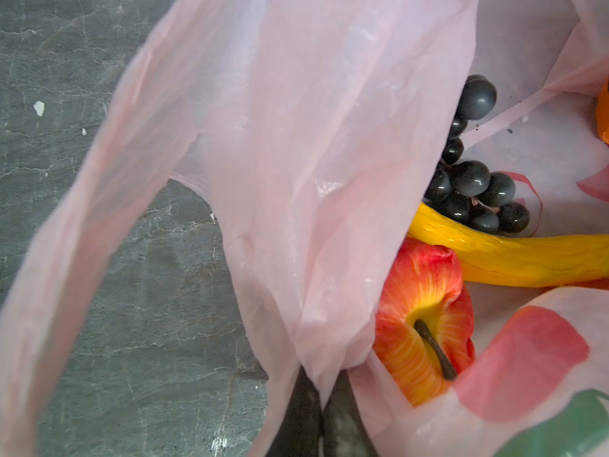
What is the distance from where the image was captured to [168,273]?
0.520 ft

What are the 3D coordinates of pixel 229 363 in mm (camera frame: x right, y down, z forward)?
(-41, 71, 150)

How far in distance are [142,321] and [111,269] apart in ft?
0.114

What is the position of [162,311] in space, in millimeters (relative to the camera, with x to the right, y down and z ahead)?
(-81, 44, 155)

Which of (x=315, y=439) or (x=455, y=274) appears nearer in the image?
(x=315, y=439)

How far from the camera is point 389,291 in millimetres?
97

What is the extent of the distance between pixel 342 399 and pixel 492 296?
137 mm

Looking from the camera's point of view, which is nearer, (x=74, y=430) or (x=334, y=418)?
(x=334, y=418)

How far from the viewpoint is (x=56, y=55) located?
0.184 m

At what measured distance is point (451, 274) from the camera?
0.341 ft

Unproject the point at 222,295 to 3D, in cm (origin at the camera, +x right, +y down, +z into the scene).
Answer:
(-4.8, 3.7, 15.6)

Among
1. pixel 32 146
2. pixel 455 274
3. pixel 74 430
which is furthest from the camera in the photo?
pixel 32 146

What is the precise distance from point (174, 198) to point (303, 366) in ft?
0.432

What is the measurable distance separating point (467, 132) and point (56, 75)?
0.932 ft

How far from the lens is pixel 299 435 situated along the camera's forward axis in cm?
6.0

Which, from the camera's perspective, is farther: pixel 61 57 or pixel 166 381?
pixel 61 57

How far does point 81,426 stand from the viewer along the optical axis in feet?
0.481

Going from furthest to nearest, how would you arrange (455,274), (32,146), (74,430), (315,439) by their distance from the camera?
1. (32,146)
2. (74,430)
3. (455,274)
4. (315,439)

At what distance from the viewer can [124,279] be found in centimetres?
15.9

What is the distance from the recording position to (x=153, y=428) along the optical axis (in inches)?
5.73

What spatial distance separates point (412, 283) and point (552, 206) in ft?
0.471

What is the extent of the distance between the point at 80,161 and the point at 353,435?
0.207 metres

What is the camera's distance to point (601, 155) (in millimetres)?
166
